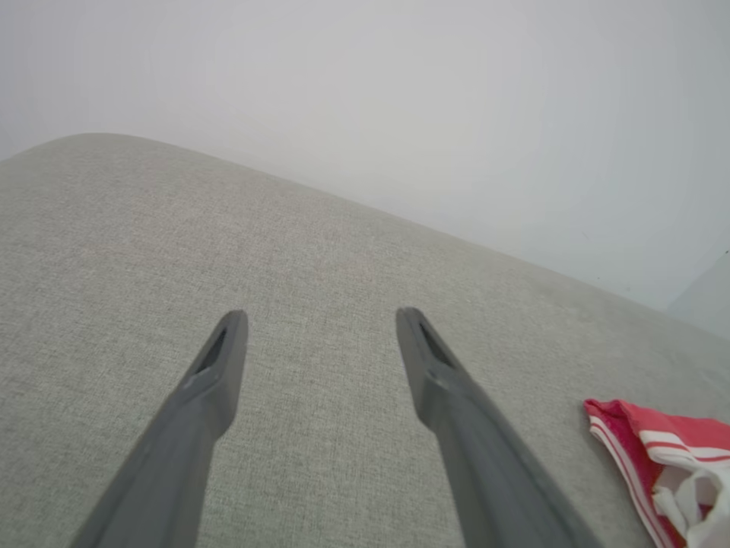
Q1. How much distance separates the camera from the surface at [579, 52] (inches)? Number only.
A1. 20.0

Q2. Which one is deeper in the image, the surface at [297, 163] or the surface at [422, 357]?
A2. surface at [297, 163]

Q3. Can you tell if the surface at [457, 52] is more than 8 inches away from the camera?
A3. Yes.

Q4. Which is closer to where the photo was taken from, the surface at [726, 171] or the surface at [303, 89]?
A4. surface at [303, 89]

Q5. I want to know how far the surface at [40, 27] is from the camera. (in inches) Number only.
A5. 17.5

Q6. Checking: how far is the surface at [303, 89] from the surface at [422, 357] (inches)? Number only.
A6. 20.8

